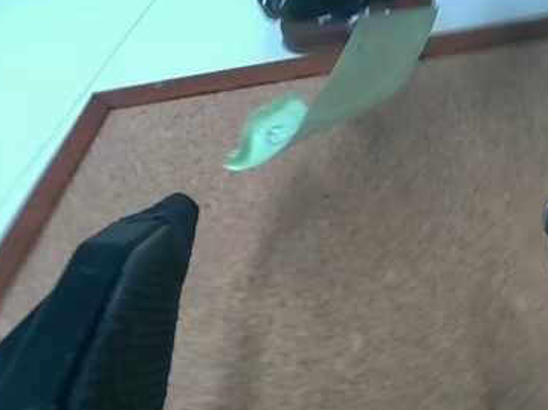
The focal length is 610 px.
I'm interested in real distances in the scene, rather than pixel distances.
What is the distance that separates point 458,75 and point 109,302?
22.3 centimetres

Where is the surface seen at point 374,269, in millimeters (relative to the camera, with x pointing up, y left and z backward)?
(-21, -33, -195)

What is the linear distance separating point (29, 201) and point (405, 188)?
0.561 feet

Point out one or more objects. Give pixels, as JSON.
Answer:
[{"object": "pale green note", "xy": [359, 81]}]

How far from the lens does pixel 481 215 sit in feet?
0.65

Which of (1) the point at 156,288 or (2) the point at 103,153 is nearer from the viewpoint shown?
(1) the point at 156,288

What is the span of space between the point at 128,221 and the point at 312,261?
11.9cm

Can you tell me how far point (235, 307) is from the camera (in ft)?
0.66

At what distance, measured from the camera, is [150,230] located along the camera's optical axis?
0.289ft

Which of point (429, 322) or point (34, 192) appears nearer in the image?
point (429, 322)

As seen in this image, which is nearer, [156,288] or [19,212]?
[156,288]

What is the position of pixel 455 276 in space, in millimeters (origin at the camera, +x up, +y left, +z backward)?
(-22, -56, -183)

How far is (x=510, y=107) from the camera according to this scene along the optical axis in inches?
9.12

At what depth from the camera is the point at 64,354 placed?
64 mm

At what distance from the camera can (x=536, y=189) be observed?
0.20 meters

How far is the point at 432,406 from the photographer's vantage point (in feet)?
0.51

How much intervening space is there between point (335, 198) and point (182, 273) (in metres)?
0.13

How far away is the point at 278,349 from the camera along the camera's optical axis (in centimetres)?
18.4
